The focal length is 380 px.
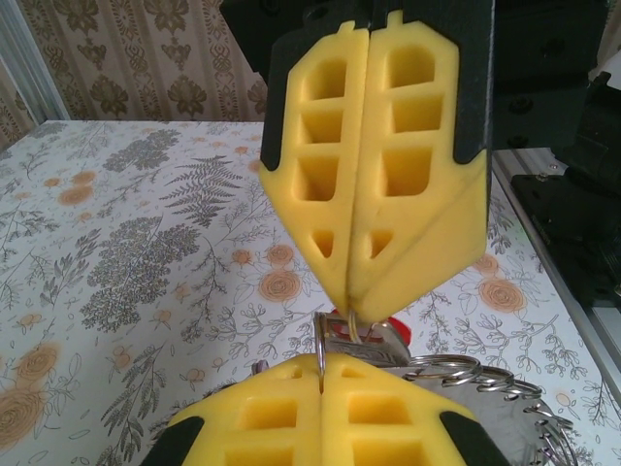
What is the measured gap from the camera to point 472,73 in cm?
7.3

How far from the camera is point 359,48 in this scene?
0.277 feet

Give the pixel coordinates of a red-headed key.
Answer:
(379, 342)

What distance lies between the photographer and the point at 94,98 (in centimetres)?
67.3

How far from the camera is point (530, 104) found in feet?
0.37

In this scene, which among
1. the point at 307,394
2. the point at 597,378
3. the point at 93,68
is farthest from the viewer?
the point at 93,68

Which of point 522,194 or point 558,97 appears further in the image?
point 522,194

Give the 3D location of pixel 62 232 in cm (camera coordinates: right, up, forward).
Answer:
(-28.0, 0.1, 41.7)

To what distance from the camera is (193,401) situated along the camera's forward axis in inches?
10.73

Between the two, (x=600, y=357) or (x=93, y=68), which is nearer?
(x=600, y=357)

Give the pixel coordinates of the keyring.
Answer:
(321, 346)

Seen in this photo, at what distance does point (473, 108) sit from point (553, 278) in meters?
0.35

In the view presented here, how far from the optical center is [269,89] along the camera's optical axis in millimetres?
94

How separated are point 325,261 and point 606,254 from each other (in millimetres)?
402

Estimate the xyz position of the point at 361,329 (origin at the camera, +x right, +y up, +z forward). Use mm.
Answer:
(11, -22, 87)

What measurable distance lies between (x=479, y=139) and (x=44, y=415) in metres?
0.33

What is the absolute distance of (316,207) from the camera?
8.2 centimetres

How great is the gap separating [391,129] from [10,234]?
491 mm

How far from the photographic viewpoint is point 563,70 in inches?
4.17
